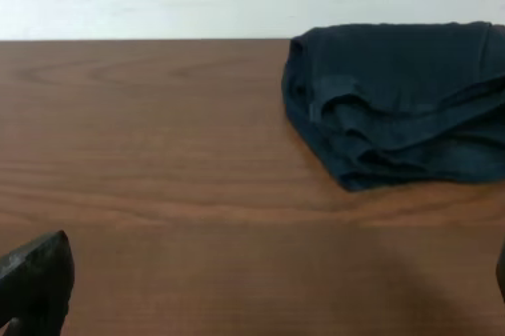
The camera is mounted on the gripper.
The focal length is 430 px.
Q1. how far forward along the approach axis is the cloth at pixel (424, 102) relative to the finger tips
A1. 29.3 cm.

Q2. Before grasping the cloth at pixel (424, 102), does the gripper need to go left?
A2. No.

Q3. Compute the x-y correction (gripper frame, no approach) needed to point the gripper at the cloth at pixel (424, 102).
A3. Right by 12.8 cm and down by 8.9 cm.

